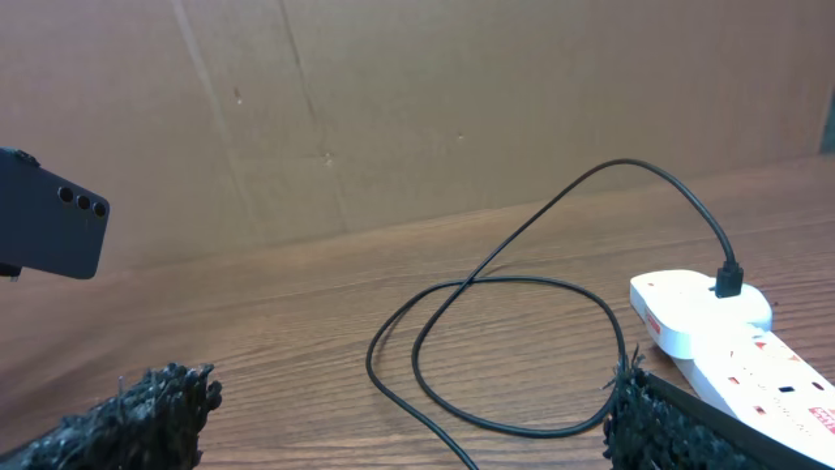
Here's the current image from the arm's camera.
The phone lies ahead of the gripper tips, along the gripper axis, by 235 mm.
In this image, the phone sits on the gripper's left.
